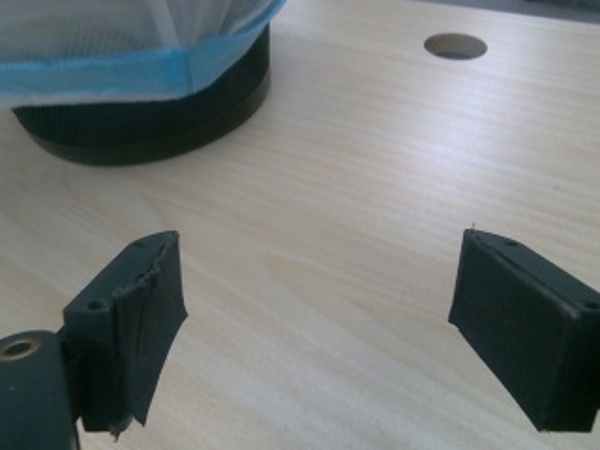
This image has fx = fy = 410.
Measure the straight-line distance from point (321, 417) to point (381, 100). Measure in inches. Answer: 8.5 in
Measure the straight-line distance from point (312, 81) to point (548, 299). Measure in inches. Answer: 10.6 in
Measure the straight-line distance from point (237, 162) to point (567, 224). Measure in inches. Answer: 7.2 in
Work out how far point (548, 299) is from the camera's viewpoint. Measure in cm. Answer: 7.3 cm
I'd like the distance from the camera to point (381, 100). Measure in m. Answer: 0.290 m
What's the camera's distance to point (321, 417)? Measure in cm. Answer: 15.4 cm
